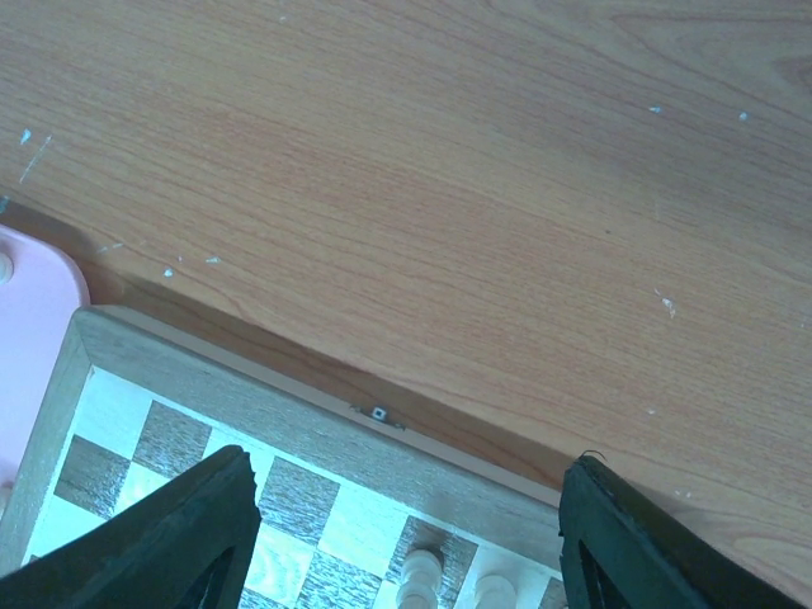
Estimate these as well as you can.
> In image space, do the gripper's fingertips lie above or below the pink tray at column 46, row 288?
below
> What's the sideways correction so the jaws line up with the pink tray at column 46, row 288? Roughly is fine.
left by 7 inches
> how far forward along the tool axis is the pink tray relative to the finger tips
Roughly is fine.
~6 inches
